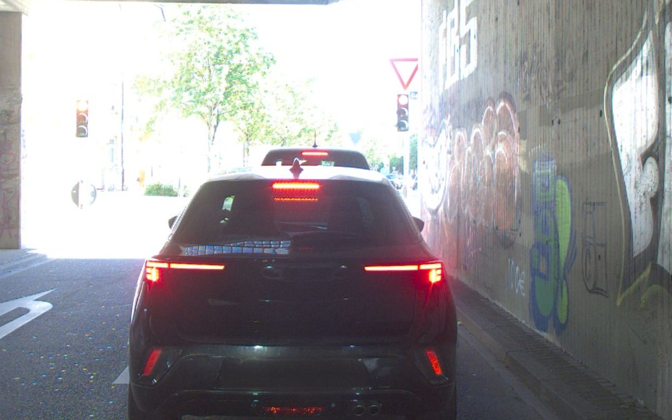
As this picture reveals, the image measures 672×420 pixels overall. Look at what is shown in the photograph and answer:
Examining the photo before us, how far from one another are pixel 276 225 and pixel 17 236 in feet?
35.6

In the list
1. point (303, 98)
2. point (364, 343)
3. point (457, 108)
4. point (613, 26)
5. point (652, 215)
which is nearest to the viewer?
point (364, 343)

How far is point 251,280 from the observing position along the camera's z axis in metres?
4.33

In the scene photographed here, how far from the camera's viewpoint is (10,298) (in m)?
10.3

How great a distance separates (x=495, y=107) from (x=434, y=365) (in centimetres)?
593

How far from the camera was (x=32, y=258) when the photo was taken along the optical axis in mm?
14179

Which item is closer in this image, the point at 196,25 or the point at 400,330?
the point at 400,330

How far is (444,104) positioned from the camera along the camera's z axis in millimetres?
13298

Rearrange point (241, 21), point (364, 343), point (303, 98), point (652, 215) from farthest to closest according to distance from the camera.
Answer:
1. point (303, 98)
2. point (241, 21)
3. point (652, 215)
4. point (364, 343)

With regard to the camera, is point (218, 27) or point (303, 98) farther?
point (303, 98)

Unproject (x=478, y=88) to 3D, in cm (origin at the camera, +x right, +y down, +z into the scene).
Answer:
(178, -145, 1083)

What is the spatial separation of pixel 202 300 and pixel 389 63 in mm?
15436

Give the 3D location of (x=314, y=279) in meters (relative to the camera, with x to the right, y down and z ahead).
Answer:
(-0.11, 0.33, 4.31)

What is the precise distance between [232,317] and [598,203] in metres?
3.32

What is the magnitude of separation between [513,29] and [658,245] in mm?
4073

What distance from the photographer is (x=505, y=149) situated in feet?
31.0

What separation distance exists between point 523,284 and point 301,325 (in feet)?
15.9

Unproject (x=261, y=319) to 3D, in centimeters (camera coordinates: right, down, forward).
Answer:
(-36, 50, 425)

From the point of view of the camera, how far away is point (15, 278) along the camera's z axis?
12.2 m

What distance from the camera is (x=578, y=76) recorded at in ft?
23.1

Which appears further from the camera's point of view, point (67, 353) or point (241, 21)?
point (241, 21)

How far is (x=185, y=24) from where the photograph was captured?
179 feet

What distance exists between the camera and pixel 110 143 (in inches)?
2288
